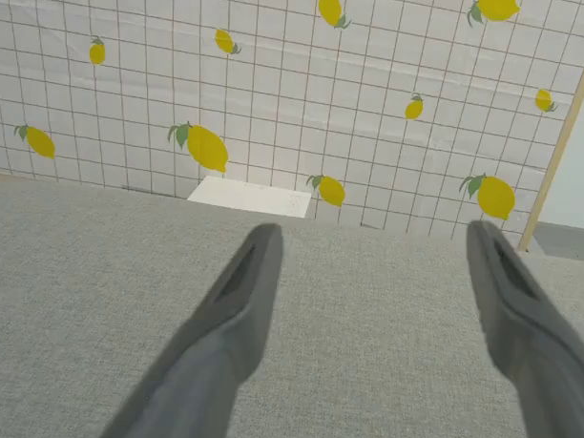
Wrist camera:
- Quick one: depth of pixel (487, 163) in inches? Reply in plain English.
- The distance from the camera to pixel (487, 163) is 34.7 inches.
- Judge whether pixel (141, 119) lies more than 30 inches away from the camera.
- Yes
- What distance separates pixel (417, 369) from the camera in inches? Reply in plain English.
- In camera coordinates, pixel (417, 369) has a depth of 11.0 inches.
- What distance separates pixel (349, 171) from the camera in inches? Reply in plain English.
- The distance between the lens and pixel (349, 171) is 36.9 inches.
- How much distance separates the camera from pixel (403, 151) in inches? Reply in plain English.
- The distance between the lens and pixel (403, 151) is 35.3 inches.
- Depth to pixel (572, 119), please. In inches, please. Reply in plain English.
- The distance from the camera to pixel (572, 119) comes out to 31.9 inches.
